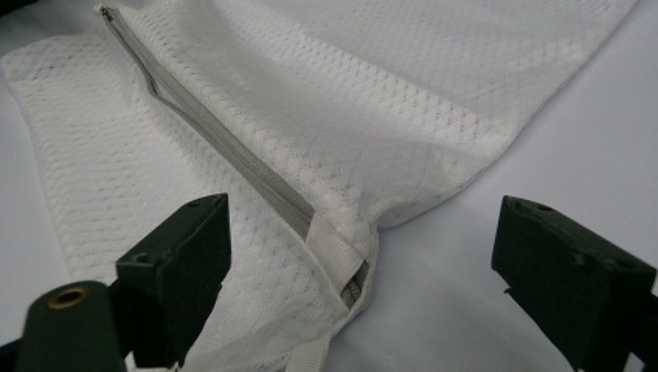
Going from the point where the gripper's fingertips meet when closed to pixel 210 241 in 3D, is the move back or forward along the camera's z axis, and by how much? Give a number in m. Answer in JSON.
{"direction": "back", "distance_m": 0.034}

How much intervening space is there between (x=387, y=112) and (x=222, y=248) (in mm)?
115

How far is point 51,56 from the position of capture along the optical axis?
0.233 metres

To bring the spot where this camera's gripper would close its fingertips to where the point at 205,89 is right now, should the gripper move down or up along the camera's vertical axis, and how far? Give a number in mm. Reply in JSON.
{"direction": "up", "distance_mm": 51}

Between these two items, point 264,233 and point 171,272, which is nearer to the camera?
point 171,272

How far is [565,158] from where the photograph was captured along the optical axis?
143mm

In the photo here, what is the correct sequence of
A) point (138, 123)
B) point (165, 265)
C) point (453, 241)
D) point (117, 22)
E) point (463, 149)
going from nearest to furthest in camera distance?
point (165, 265), point (453, 241), point (463, 149), point (138, 123), point (117, 22)

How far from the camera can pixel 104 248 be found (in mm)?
144

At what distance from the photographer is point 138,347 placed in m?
0.064

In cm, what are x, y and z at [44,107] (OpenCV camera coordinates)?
(-17.9, -4.9, 21.0)

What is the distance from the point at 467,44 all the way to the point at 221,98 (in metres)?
0.146

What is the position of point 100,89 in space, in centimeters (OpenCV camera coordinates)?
(-14.8, -6.3, 21.7)

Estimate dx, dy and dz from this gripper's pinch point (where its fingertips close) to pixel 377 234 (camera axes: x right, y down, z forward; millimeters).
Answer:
(9, 11, 10)

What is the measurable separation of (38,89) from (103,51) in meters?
0.048

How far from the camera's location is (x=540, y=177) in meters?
0.140

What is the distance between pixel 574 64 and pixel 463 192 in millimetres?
107

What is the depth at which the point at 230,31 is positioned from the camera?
0.757 ft

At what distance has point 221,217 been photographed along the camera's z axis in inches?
3.32

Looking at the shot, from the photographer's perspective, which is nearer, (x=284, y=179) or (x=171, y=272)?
(x=171, y=272)

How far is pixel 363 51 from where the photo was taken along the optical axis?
0.672 ft

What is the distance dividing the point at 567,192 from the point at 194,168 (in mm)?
163

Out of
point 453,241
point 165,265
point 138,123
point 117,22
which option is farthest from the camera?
point 117,22

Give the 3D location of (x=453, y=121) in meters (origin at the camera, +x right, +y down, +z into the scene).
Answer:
(0.060, -0.031, 0.162)

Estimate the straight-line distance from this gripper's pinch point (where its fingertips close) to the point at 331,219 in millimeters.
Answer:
10

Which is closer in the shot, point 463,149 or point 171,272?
point 171,272

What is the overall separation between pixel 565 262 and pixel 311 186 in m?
0.076

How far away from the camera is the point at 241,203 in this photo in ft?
0.479
